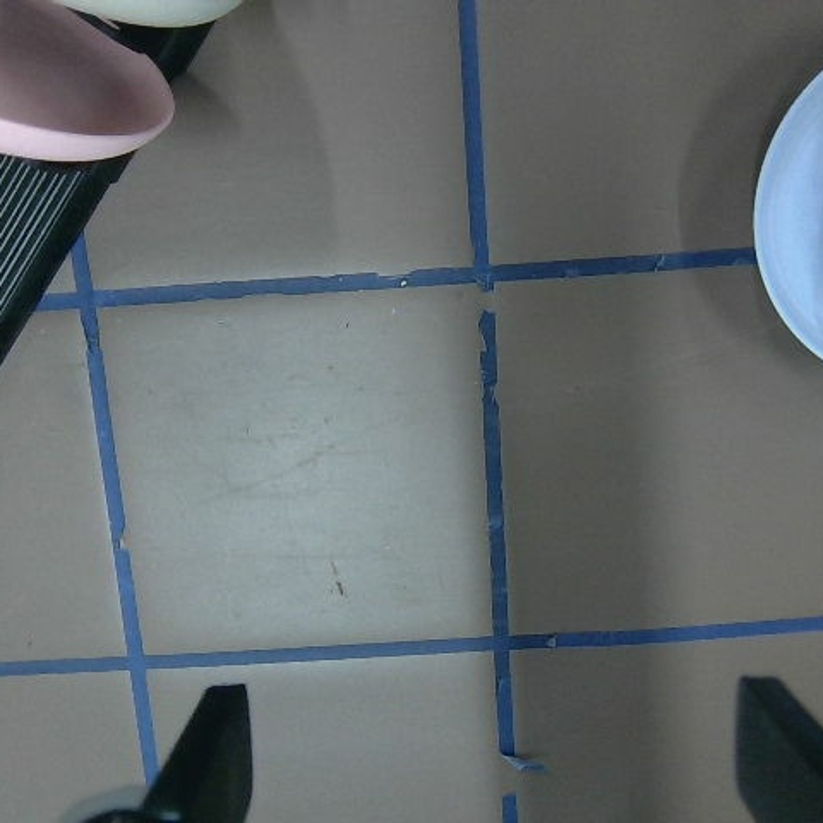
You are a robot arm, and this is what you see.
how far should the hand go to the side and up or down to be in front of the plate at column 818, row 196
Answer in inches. 8.5 to the right, then 5.9 up
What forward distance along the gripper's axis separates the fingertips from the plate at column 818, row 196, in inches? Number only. 12.8
